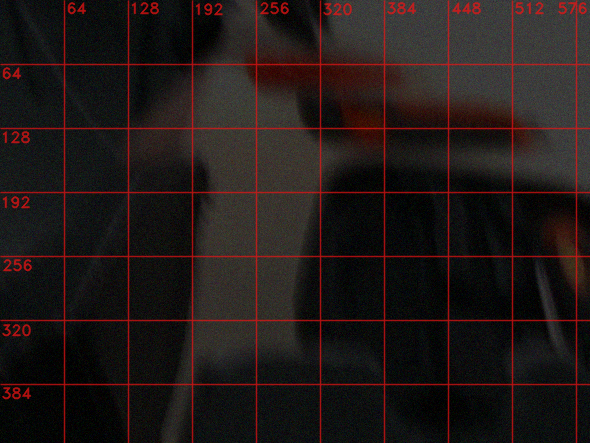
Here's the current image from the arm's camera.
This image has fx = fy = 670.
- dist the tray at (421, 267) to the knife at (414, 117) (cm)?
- Approx. 12.0 cm
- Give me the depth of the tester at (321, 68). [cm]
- Approx. 41.0 cm
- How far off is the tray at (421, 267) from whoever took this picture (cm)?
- Approx. 28.4 cm
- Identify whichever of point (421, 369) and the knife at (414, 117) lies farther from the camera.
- The knife at (414, 117)
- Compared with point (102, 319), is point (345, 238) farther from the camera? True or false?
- True
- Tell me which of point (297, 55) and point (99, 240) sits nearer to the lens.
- Point (99, 240)
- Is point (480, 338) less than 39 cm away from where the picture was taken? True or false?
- True
